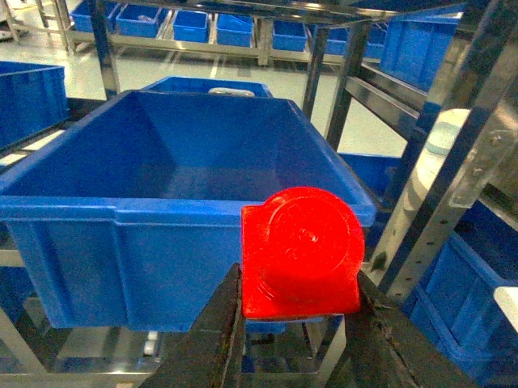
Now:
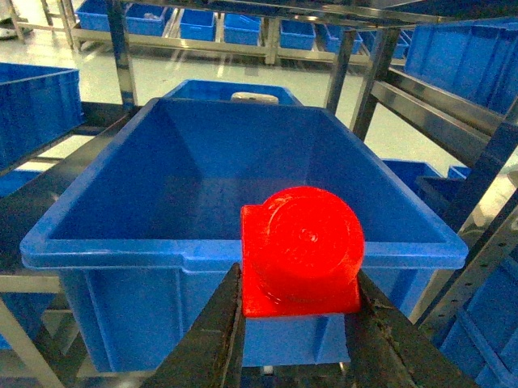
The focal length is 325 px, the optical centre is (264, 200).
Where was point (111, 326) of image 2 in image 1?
[60, 278]
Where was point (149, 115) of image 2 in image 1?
[119, 104]
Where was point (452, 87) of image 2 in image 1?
[418, 82]
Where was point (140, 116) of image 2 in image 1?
[109, 104]
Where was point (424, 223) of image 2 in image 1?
[345, 190]
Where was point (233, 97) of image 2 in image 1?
[210, 92]
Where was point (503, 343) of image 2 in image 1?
[453, 319]
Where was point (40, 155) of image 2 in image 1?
[24, 148]
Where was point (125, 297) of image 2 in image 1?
[71, 250]
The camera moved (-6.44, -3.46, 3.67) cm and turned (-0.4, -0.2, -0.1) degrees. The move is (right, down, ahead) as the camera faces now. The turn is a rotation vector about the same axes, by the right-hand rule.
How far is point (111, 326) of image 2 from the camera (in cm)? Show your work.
In image 1: (60, 278)
Lens distortion: small
Corrected for the turn = (60, 278) rotated by (0.4, 0.2, 0.1) degrees = (62, 275)
Disparity in y = 275 - 326 = -51 px
Pixels from centre = 275 - 200 = 75 px
Depth = (focal length × move down - pixels from centre × move ahead) / disparity = (325 × (-3.46) - 75 × 3.67) / (-51) = (-1124.5 - 275.25) / (-51) = -1399.75 / (-51) = 27.4 cm
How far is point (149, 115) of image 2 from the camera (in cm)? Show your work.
In image 1: (119, 104)
Lens distortion: small
Corrected for the turn = (119, 104) rotated by (0.4, 0.2, 0.1) degrees = (120, 101)
Disparity in x = 120 - 149 = -29 px
Pixels from centre = 120 - 264 = -144 px
Depth = (focal length × move right - pixels from centre × move ahead) / disparity = (325 × (-6.44) - (-144) × 3.67) / (-29) = (-2093 - (-528.48)) / (-29) = -1564.52 / (-29) = 53.9 cm
